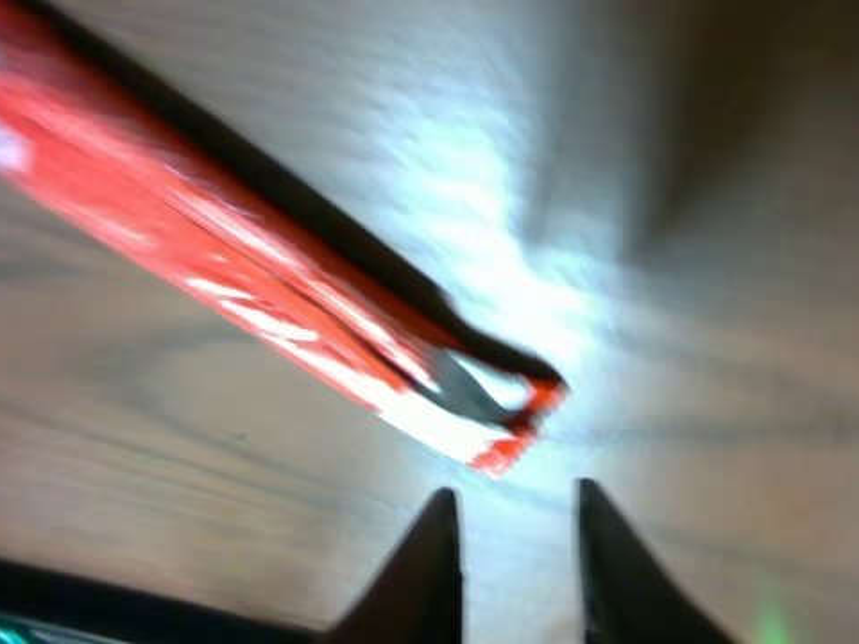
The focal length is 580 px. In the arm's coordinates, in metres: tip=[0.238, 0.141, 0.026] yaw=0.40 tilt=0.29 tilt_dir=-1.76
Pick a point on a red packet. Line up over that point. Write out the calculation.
Red packet: at (45, 118)
Going straight down, the gripper lands at: (533, 367)
Gap right in the image: about -0.084 m
Gap up in the image: about 0.052 m
Image right, in the arm's axes = (cos(yaw), sin(yaw)) = (cos(0.40), sin(0.40)) = (0.921, 0.389)
Image up, in the arm's axes = (-sin(yaw), cos(yaw)) = (-0.389, 0.921)
Move = gap right * image right + gap up * image up = -0.084 * (0.921, 0.389) + 0.052 * (-0.389, 0.921) = (-0.098, 0.015) m
Goal = tip + move = (0.238, 0.141) + (-0.098, 0.015) = (0.140, 0.156) m
Distance to move = sqrt((-0.098)^2 + 0.015^2) = 0.099 m
Lined up before moving (within 0.02 m)? 0.099 >= 0.02, so no
